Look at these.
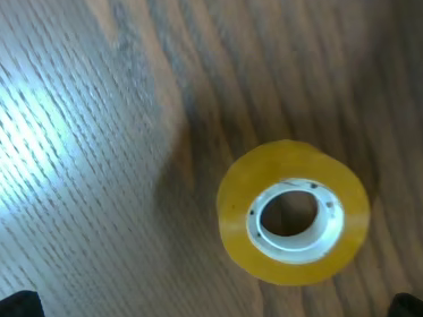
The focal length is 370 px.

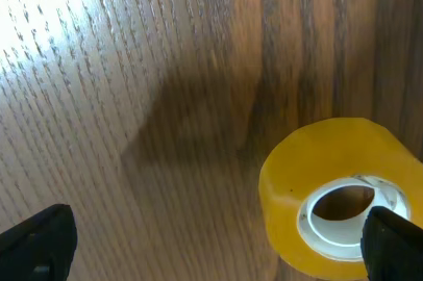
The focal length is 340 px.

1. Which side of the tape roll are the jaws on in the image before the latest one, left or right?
left
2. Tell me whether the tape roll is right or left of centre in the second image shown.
right
